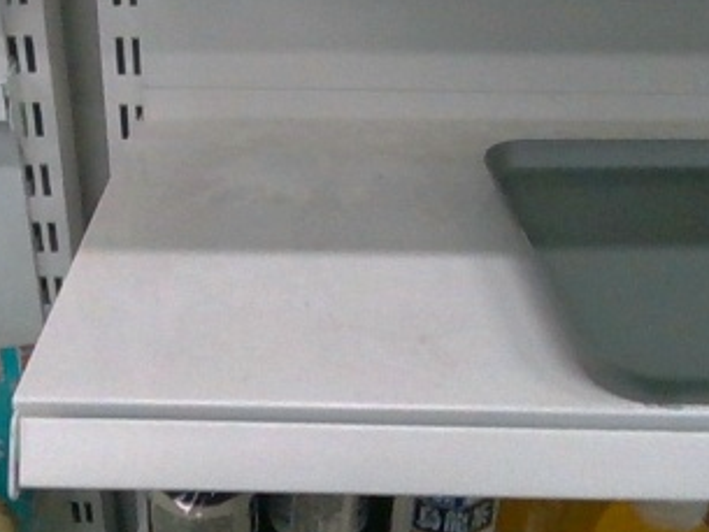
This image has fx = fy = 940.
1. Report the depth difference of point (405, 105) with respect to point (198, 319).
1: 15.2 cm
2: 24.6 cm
2
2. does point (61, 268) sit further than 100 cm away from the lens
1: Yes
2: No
2
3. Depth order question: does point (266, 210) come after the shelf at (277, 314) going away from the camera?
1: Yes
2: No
1
